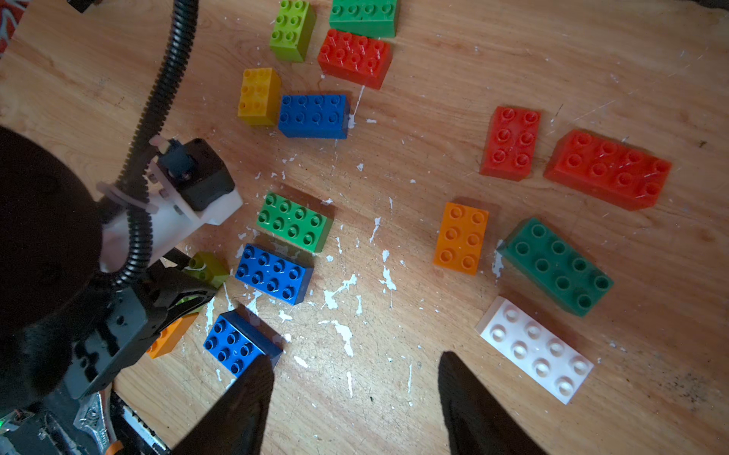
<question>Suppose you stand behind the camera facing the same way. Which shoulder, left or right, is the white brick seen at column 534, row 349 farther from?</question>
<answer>Left</answer>
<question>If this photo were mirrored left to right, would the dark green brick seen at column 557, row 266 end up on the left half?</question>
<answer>Yes</answer>
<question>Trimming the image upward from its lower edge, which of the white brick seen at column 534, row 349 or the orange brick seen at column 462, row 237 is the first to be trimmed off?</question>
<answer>The white brick</answer>
